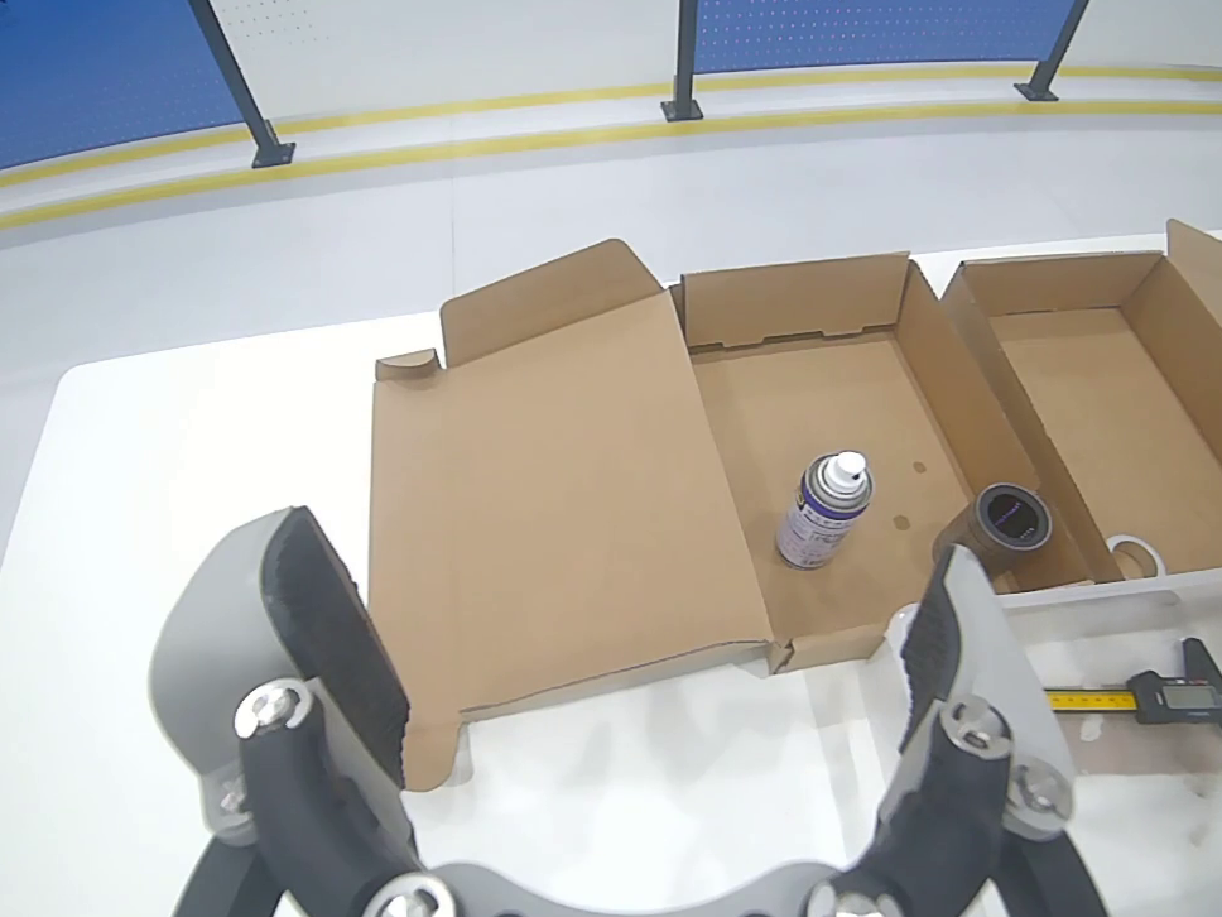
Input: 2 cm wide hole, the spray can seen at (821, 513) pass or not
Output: no
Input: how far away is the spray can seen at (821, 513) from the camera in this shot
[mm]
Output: Looks like 383 mm.
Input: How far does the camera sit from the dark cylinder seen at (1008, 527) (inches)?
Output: The dark cylinder seen at (1008, 527) sits about 16.2 in away.
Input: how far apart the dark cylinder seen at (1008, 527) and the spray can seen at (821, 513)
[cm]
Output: They're about 14.3 cm apart.
